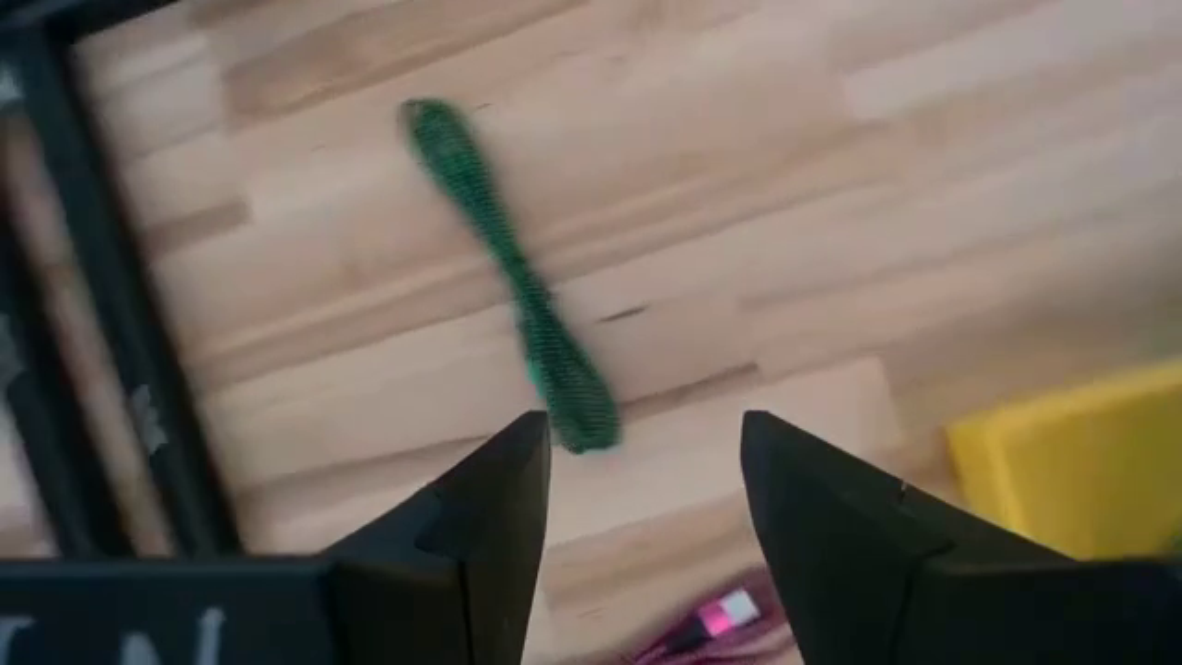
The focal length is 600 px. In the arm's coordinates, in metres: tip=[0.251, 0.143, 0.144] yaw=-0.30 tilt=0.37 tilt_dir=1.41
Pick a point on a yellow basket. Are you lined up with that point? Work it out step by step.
Yellow basket: pixel (1068, 459)
Spot straight below the gripper: (639, 386)
Gap right in the image ≈ 0.182 m
Gap up in the image ≈ -0.030 m
Image right, in the arm's axes = (cos(yaw), sin(yaw)) = (cos(-0.30), sin(-0.30)) = (0.955, -0.296)
Image up, in the arm's axes = (-sin(yaw), cos(yaw)) = (0.296, 0.955)
Move = gap right * image right + gap up * image up = 0.182 * (0.955, -0.296) + (-0.030) * (0.296, 0.955) = (0.165, -0.083) m
Goal = tip + move = (0.251, 0.143) + (0.165, -0.083) = (0.416, 0.060) m
Distance to move = sqrt(0.165^2 + (-0.083)^2) = 0.185 m
Lined up (within 0.02 m)? 0.185 >= 0.02, so no
